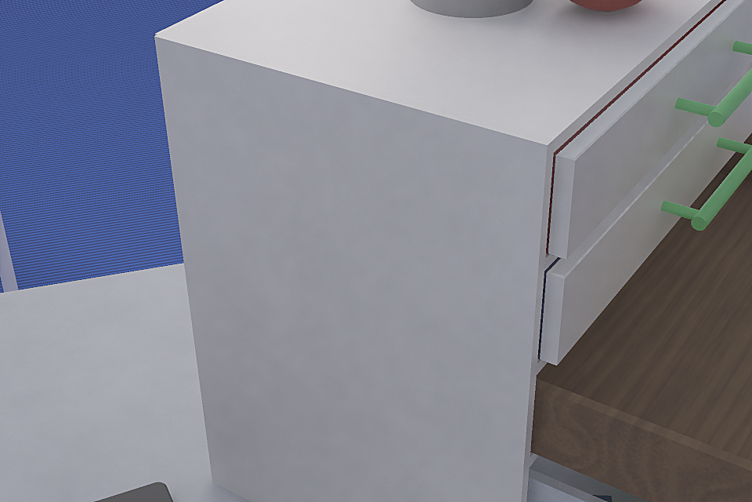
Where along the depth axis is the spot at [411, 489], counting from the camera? 33.3 in
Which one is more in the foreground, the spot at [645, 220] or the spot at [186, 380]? the spot at [645, 220]
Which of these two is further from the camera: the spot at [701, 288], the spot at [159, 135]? the spot at [159, 135]
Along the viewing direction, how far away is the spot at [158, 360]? 44.9 in
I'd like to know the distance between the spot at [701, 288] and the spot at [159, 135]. 93.7 in
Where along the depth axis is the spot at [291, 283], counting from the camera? 32.0 in
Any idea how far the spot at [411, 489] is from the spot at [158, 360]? 15.2 in
